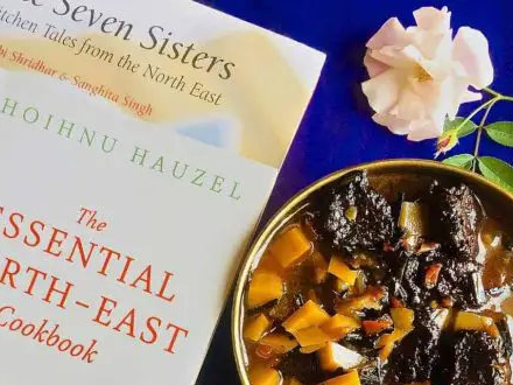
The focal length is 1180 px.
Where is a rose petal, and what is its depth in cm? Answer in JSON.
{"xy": [473, 56], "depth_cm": 51.8}
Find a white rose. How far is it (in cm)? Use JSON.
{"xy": [424, 72], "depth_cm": 51.1}
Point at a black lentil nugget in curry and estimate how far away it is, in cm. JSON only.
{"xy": [353, 216], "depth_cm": 48.8}
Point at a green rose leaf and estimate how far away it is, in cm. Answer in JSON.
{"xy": [501, 174], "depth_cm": 52.3}
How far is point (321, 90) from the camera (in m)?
0.528
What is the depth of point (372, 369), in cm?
49.5
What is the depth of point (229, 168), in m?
0.504
